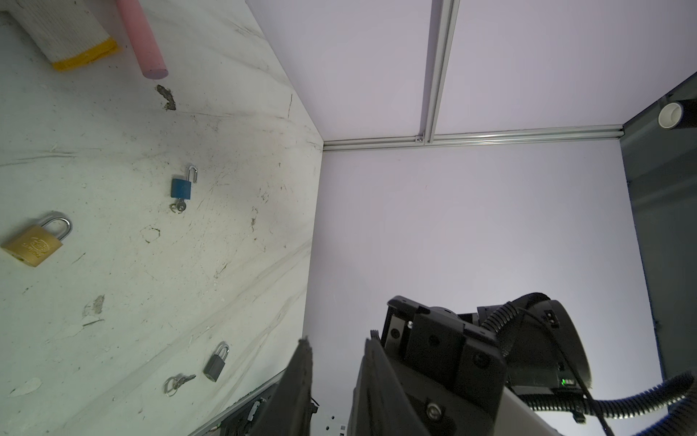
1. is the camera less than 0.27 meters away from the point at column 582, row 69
No.
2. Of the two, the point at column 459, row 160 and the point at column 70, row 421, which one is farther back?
point at column 459, row 160
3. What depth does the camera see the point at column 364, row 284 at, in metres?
0.842
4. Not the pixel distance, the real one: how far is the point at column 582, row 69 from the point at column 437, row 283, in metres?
0.618
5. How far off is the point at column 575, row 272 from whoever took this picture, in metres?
0.698
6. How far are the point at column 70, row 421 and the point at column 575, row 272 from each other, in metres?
1.039
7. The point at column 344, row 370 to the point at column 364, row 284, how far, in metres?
0.263
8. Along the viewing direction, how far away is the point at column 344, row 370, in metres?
0.797
